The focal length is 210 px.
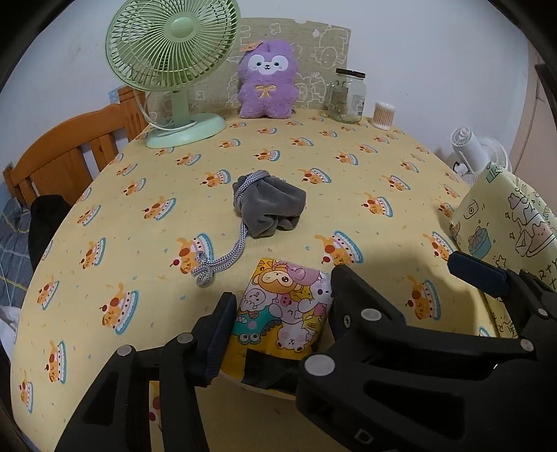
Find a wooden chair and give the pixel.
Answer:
[69,152]

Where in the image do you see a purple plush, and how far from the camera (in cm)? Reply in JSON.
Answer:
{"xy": [268, 82], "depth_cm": 36.8}

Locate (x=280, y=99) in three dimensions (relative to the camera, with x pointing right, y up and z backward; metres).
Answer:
(-0.002, 0.316, -0.394)

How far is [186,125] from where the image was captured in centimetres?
34.5

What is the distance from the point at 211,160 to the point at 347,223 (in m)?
0.203

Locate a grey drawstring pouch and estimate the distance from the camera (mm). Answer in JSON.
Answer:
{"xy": [269, 206], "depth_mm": 156}

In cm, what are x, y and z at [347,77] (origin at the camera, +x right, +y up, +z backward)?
(15.3, 38.1, -36.7)

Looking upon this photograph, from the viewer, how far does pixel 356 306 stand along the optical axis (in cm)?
7.7

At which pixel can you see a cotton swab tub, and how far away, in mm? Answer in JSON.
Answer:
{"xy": [383, 116], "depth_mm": 435}

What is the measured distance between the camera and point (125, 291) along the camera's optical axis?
13.1 cm

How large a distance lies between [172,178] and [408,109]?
0.716m

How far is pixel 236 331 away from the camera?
0.299 ft

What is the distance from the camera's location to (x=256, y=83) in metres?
0.371

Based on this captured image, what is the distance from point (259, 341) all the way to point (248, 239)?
9.8 cm

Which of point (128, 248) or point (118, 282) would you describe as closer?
point (118, 282)

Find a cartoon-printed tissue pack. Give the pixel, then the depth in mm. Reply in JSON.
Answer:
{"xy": [283, 314], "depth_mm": 100}

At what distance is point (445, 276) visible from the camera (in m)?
0.152

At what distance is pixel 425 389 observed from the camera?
3.2 cm

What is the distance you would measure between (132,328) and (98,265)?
0.082 m

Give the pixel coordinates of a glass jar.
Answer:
(345, 96)

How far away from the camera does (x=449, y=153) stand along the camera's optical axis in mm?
630

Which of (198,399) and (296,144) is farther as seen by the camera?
(296,144)

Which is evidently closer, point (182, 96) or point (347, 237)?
point (347, 237)
